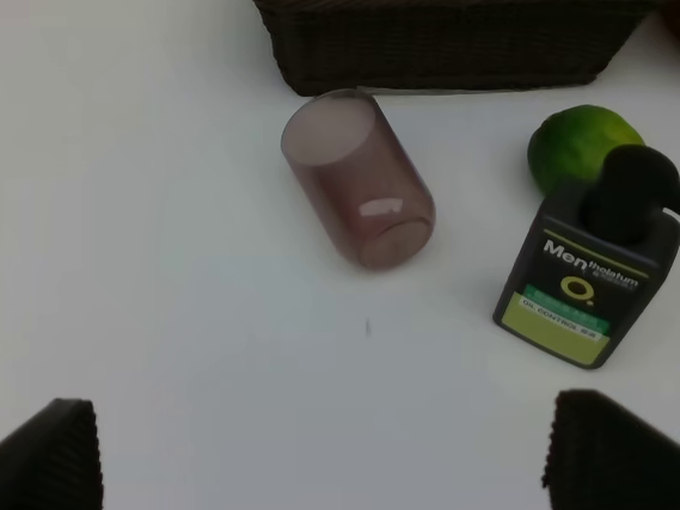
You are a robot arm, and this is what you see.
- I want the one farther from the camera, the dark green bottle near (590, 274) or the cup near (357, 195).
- the cup
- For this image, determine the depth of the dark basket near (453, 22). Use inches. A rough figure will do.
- 19 in
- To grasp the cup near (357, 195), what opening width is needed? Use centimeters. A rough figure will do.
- 6 cm
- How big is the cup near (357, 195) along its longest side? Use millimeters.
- 112 mm
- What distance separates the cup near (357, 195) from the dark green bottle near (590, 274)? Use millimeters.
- 129 mm
